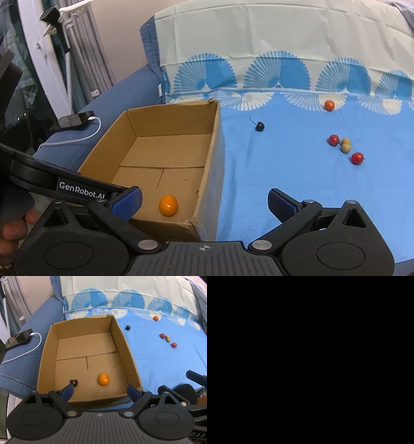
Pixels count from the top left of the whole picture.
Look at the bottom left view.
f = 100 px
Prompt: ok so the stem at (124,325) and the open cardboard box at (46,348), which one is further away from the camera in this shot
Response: stem

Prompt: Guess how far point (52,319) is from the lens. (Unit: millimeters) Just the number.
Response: 445

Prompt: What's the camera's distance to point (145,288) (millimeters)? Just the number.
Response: 508

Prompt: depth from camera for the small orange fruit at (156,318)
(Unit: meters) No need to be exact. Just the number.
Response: 0.56

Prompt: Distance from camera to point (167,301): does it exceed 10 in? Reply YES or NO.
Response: YES.

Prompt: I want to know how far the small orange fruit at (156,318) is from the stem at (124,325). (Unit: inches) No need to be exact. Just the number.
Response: 11

